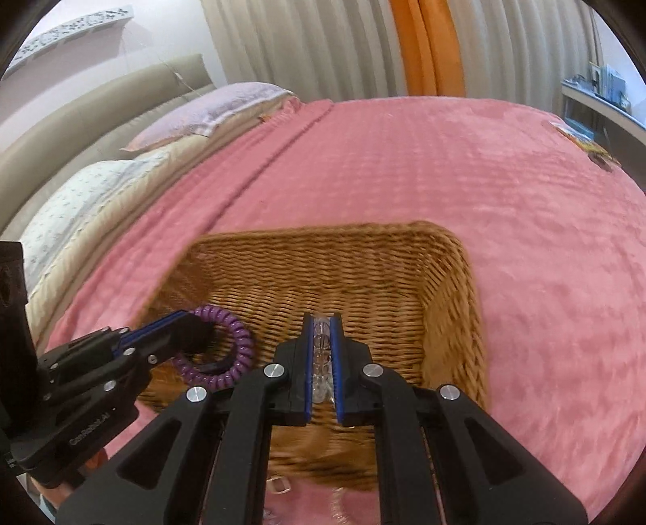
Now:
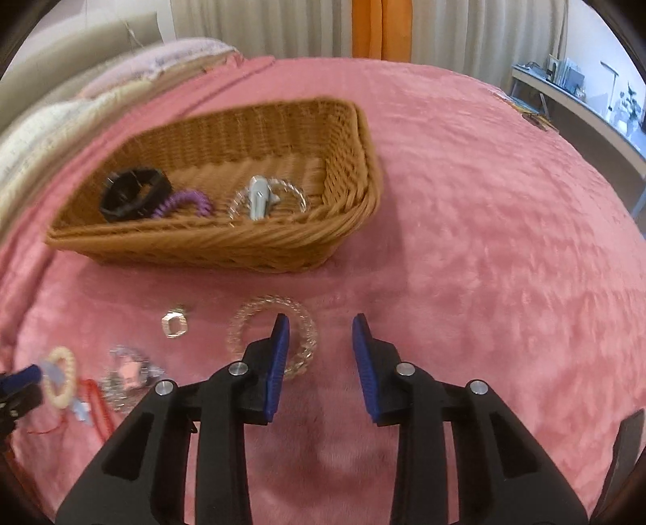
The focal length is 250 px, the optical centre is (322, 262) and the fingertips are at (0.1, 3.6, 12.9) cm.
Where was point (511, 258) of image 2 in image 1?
[577, 408]
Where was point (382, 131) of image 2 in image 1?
[476, 242]
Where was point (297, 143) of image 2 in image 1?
[389, 277]
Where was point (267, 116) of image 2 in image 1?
[354, 244]
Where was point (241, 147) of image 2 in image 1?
[324, 277]
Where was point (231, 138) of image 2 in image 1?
[312, 264]
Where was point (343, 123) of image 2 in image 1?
[446, 269]
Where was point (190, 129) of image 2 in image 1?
[262, 246]
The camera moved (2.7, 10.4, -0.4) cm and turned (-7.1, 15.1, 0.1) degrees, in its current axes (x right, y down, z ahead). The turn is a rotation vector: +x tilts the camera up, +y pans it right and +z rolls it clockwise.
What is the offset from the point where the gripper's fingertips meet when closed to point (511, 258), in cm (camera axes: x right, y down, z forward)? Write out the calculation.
In image 1: (577, 408)
Lens distortion: too large to triangulate
Depth by eye ≈ 15.1 cm
Right of the camera ≈ 14.5 cm
Down from the camera ≈ -0.3 cm
From the fingertips = (right, down, depth) - fingertips = (14.5, -0.3, 15.1) - (0.1, 3.6, 12.9) = (14.4, -3.9, 2.2) cm
Would the fingertips close on that exact spot? no
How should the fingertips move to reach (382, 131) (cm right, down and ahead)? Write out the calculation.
In image 1: (476, 242)
Lens distortion: too large to triangulate
Depth by eye ≈ 27.4 cm
Right of the camera ≈ 7.5 cm
Down from the camera ≈ -16.3 cm
From the fingertips = (right, down, depth) - fingertips = (7.5, -16.3, 27.4) - (0.1, 3.6, 12.9) = (7.4, -19.9, 14.5) cm
Would the fingertips close on that exact spot? no
